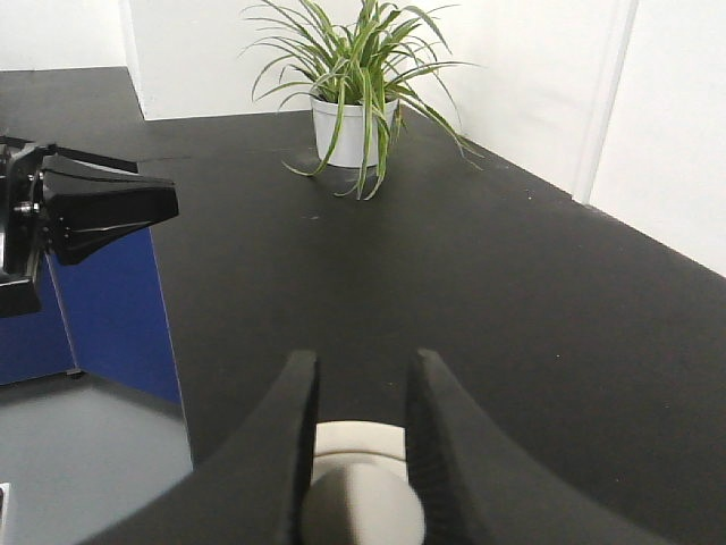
<question>Guess how far the spot at pixel [287, 418] is from the lens. (Unit: cm)</question>
<answer>The spot at pixel [287, 418] sits 9.1cm from the camera.</answer>
<question>The spot at pixel [638, 285] or the spot at pixel [214, 380], farther from camera?</question>
<answer>Of the spot at pixel [638, 285] and the spot at pixel [214, 380], the camera is farther from the spot at pixel [638, 285].</answer>
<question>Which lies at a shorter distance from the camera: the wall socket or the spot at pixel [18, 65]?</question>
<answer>I don't see any wall socket in this image.</answer>
